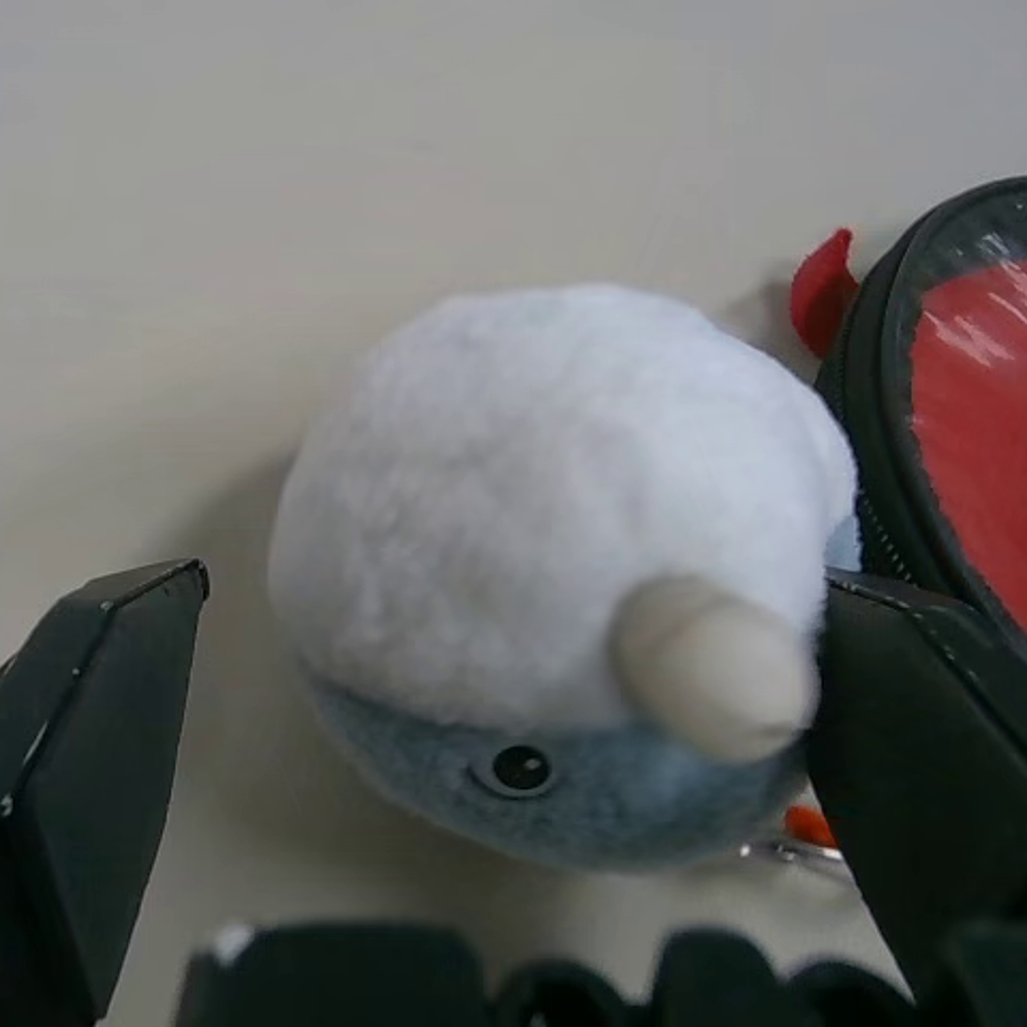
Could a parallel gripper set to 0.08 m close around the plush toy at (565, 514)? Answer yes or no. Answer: yes
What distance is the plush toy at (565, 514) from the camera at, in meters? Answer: 0.080
